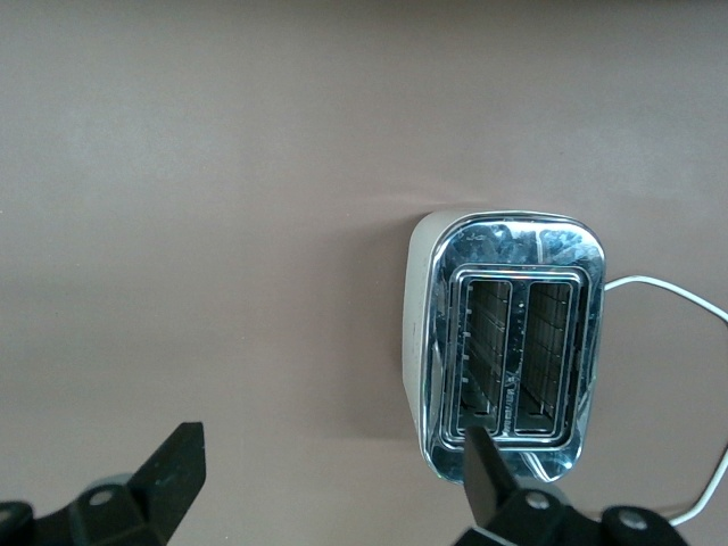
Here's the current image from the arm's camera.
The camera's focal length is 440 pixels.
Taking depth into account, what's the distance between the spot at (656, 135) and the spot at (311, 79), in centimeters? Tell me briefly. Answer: 41.7 centimetres or so.
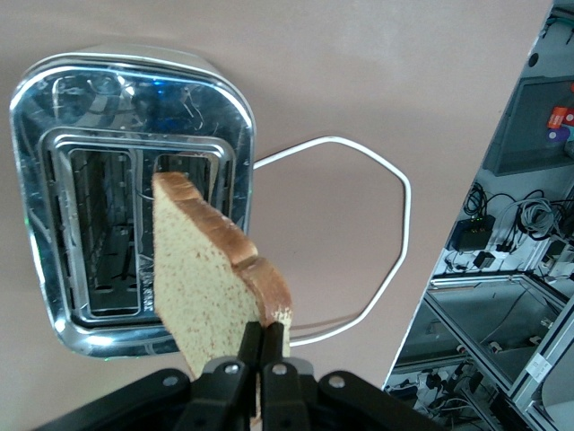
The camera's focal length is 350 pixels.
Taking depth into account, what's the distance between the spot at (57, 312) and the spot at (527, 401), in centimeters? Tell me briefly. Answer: 135.5 centimetres or so.
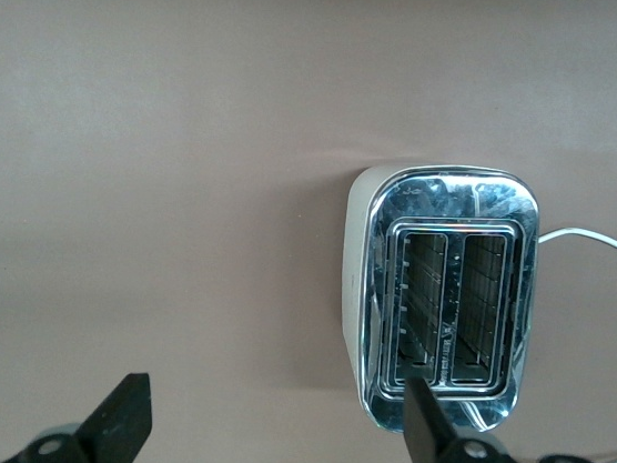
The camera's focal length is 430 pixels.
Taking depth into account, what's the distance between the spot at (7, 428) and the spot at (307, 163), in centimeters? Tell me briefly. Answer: 53.7 centimetres or so.
